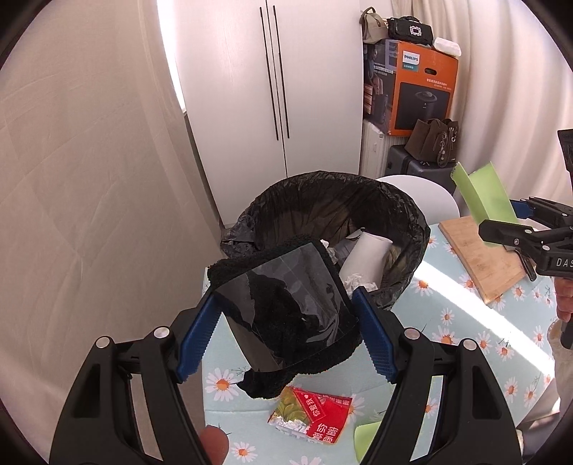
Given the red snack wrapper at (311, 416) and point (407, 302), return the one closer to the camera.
the red snack wrapper at (311, 416)
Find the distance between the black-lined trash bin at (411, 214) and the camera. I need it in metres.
0.271 metres
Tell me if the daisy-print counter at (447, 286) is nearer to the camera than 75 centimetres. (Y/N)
Y
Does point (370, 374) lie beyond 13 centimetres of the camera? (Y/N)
Y
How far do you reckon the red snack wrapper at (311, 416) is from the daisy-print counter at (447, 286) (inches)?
14.6 inches
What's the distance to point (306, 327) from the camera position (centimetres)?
9.3 centimetres
